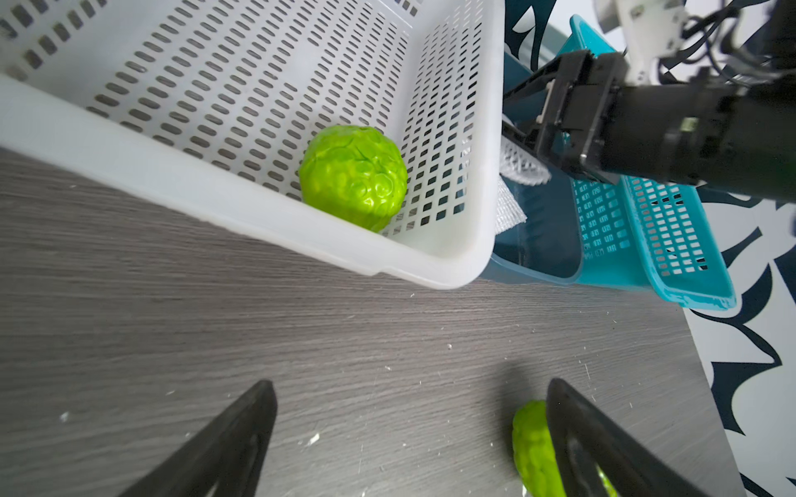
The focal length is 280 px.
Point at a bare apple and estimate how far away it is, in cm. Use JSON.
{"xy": [353, 177], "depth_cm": 15.7}
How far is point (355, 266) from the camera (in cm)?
10.7
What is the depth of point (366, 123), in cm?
26.3
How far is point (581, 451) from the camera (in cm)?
8.0
